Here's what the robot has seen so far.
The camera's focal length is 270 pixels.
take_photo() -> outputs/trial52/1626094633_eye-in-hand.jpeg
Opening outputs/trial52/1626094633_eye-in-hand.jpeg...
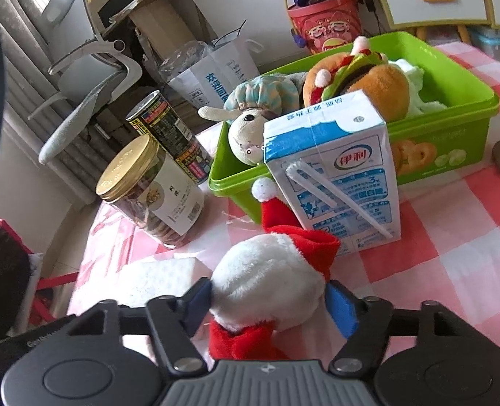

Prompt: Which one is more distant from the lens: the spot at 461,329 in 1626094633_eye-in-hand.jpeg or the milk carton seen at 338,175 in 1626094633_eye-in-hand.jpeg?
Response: milk carton seen at 338,175 in 1626094633_eye-in-hand.jpeg

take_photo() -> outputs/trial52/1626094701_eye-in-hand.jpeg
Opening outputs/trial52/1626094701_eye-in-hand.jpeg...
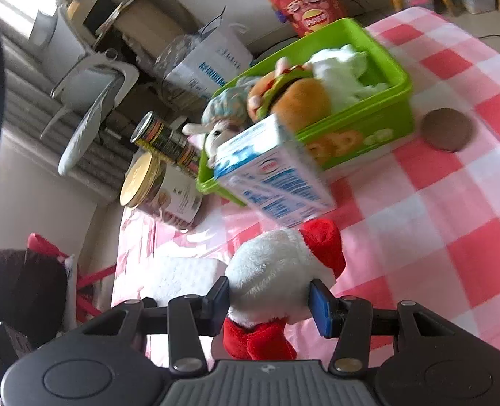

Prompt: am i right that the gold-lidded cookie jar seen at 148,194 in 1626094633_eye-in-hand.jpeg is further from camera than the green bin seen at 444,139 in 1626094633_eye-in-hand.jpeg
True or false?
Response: true

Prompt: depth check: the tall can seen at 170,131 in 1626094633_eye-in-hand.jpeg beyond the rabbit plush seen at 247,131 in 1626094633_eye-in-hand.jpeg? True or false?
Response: true

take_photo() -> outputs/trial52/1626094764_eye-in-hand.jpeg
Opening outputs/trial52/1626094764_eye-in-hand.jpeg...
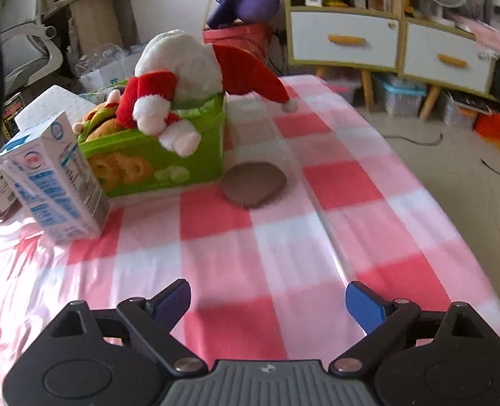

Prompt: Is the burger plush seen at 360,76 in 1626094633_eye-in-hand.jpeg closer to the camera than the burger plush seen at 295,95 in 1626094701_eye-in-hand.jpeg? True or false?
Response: true

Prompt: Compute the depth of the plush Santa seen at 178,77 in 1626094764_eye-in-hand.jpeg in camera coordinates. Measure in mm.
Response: 190

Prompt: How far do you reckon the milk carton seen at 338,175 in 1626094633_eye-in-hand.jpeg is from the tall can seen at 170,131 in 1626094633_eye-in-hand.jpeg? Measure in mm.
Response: 236

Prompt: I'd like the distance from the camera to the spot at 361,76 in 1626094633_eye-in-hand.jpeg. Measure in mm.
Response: 157

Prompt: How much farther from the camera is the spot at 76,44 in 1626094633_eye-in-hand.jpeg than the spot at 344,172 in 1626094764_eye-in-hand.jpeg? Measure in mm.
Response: 692

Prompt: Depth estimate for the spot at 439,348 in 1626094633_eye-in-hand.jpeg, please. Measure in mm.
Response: 50

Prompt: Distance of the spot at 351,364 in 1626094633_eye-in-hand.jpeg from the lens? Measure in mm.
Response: 53

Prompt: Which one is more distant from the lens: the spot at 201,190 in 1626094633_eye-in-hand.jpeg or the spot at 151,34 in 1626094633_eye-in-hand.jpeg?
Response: spot at 151,34 in 1626094633_eye-in-hand.jpeg

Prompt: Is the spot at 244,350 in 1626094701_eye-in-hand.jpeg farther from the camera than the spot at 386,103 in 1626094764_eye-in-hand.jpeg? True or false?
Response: false

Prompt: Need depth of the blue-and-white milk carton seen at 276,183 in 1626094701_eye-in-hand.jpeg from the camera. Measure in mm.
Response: 225

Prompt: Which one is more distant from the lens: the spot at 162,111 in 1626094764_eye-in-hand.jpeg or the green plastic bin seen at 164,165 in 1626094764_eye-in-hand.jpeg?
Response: green plastic bin seen at 164,165 in 1626094764_eye-in-hand.jpeg

